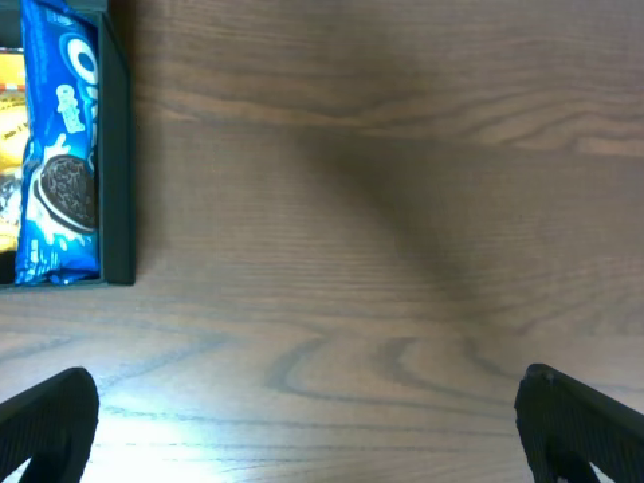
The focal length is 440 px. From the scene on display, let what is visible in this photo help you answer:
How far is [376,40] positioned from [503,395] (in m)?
0.344

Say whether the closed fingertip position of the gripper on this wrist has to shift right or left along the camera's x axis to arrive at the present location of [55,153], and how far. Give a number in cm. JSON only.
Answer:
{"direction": "left", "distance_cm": 15.0}

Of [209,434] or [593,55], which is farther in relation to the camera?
[593,55]

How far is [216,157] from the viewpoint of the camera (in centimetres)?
36.3

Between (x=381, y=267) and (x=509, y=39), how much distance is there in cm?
27.1

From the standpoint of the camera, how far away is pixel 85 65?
267 mm

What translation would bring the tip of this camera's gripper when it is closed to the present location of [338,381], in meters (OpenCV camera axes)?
(0.018, 0.082, 0.267)

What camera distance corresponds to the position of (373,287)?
37.9 centimetres

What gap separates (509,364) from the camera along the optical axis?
39.7cm

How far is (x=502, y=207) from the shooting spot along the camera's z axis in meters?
0.416

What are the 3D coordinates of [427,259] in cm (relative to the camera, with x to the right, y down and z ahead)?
(9.4, 1.6, 39.3)

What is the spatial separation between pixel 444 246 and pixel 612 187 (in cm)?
19.6

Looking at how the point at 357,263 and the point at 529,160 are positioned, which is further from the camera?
the point at 529,160

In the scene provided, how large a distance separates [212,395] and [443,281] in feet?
0.718

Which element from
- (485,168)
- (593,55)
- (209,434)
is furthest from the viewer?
(593,55)

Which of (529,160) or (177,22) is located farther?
(529,160)

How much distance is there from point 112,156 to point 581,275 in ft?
1.389

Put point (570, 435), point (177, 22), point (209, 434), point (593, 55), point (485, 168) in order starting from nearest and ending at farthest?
point (570, 435), point (209, 434), point (177, 22), point (485, 168), point (593, 55)

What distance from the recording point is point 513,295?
0.407 metres

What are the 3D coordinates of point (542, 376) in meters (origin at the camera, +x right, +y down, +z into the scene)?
(0.044, 0.027, 0.088)

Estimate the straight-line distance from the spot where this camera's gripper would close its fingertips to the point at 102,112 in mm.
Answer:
253

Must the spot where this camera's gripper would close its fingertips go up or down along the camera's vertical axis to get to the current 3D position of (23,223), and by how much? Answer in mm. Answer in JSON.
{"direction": "up", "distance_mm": 45}

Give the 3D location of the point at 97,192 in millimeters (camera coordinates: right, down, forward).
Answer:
(-139, -30, 262)

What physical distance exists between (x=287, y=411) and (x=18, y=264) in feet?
0.724

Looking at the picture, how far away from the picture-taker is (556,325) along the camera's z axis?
0.412 metres

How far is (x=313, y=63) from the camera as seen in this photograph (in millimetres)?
393

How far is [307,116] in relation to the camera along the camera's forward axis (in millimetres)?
385
